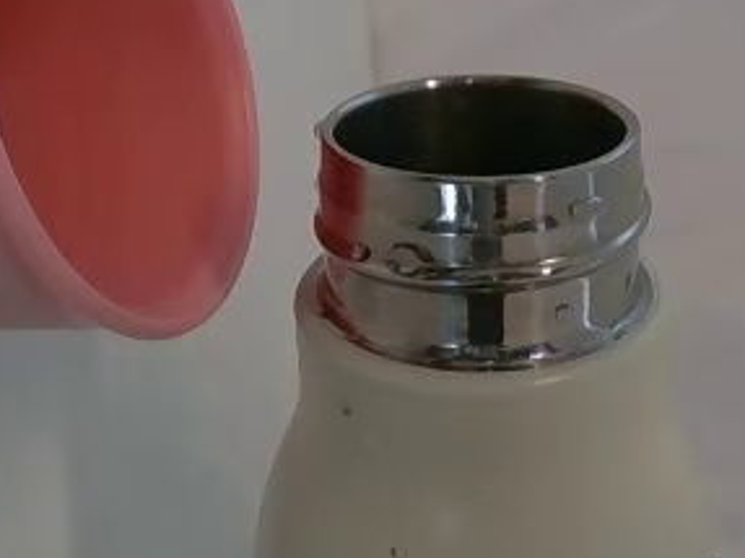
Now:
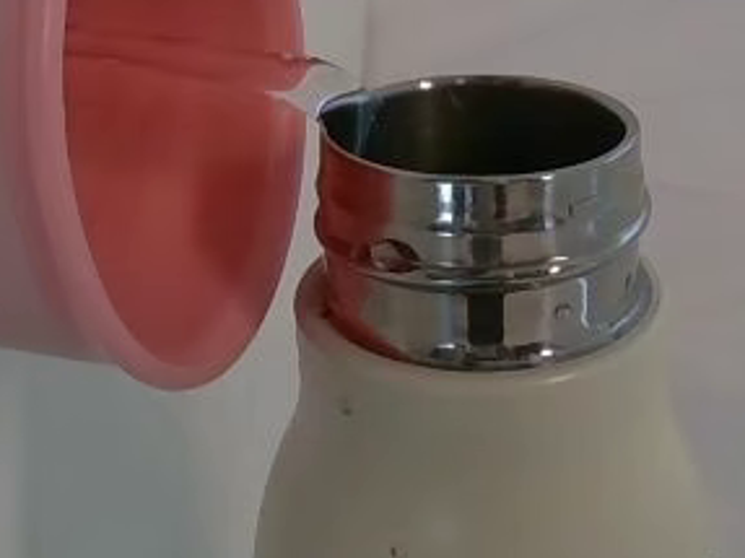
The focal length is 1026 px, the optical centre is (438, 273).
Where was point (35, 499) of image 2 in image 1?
[97, 517]
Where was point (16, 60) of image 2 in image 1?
out of view
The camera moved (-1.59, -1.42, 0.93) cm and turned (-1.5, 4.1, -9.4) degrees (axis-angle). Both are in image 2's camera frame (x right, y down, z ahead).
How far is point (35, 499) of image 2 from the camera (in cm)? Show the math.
In image 1: (97, 517)
Lens distortion: small
Corrected for the turn = (97, 517) rotated by (1.5, -4.1, 9.4) degrees = (-19, 429)
Shift in y = 429 − 499 = -70 px
Pixels from centre = 429 − 273 = 156 px
Depth = (focal length × move down − pixels from centre × move ahead) ÷ shift = (1026 × (-1.42) − 156 × 0.93) ÷ (-70) = (-1456.92 − 145.08) ÷ (-70) = -1602 ÷ (-70) = 22.9 cm
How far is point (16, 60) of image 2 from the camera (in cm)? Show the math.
In image 1: out of view, so can't triangulate
Depth by eye ≈ 8.4 cm
